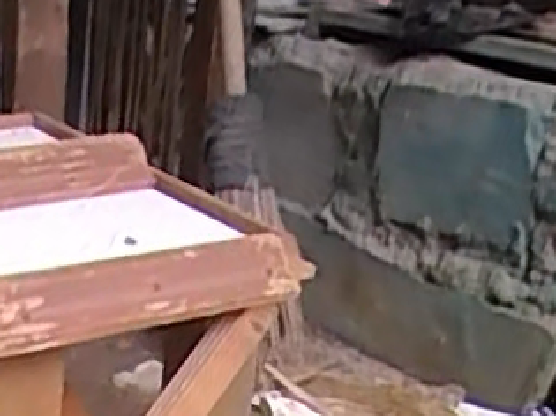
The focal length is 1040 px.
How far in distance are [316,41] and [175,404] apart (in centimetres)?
87.8

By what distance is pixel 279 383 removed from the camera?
1.10 metres

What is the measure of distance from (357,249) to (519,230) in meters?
0.22

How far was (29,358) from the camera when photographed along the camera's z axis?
499 mm

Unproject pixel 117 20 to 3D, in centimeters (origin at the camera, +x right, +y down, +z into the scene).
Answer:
(-24.4, -28.6, 157.2)

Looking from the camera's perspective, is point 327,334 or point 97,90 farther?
point 97,90

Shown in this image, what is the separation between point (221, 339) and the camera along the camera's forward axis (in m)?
0.58

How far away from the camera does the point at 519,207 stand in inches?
45.15

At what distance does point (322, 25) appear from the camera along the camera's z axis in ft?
4.51

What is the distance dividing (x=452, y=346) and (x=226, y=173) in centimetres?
30.4

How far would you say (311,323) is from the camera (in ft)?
4.05

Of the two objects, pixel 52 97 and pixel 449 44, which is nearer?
pixel 52 97

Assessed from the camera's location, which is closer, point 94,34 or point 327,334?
point 327,334

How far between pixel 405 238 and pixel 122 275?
2.266 feet

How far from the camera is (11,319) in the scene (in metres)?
0.49

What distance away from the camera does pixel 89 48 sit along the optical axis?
1.62 meters

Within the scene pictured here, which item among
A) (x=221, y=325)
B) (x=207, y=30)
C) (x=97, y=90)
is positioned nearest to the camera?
(x=221, y=325)

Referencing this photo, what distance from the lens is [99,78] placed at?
1590mm

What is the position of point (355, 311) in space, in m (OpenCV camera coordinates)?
(0.089, 0.120, 1.227)

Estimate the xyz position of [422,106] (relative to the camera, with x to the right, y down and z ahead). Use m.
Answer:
(0.156, -0.110, 1.165)

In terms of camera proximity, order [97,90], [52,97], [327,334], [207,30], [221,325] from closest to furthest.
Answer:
[221,325] < [52,97] < [327,334] < [207,30] < [97,90]

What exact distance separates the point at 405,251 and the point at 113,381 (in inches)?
14.13

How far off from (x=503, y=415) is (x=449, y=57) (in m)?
0.44
